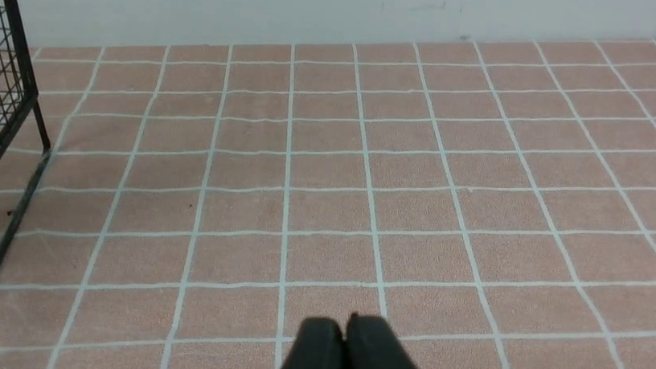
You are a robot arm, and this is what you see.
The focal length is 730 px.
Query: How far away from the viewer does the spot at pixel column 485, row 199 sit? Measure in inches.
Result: It's about 16.7 inches away.
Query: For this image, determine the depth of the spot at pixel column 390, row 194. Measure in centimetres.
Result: 42.5 centimetres, roughly.
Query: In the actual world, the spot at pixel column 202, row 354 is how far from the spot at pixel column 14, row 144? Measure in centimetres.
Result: I get 21.8 centimetres.
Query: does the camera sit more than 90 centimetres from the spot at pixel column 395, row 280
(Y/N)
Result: N
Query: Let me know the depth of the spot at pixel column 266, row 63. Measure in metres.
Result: It's roughly 0.559 metres from the lens.
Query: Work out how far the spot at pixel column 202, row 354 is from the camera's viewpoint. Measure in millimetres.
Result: 323 millimetres or so.
